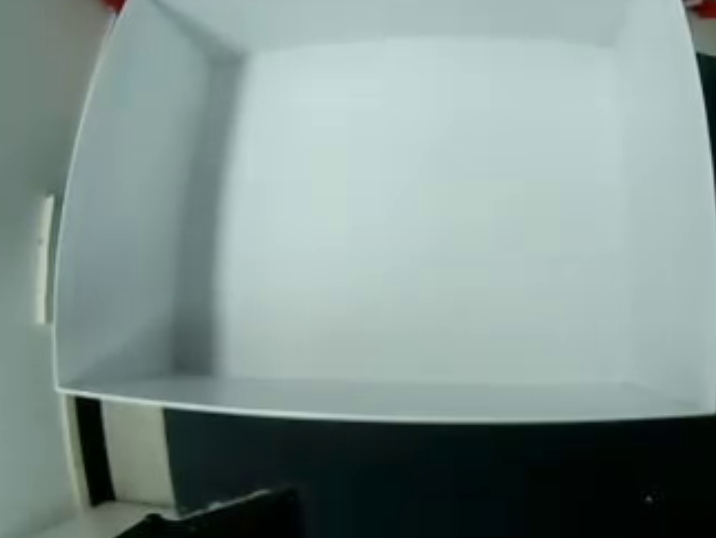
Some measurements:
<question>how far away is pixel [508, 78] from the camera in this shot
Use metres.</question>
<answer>About 0.352 meters.</answer>
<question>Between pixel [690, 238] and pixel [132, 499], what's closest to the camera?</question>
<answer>Pixel [690, 238].</answer>
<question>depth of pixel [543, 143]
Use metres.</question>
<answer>About 0.339 meters.</answer>
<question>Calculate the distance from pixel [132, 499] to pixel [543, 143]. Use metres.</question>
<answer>About 1.472 meters.</answer>
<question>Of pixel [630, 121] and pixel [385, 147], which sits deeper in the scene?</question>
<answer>Pixel [385, 147].</answer>
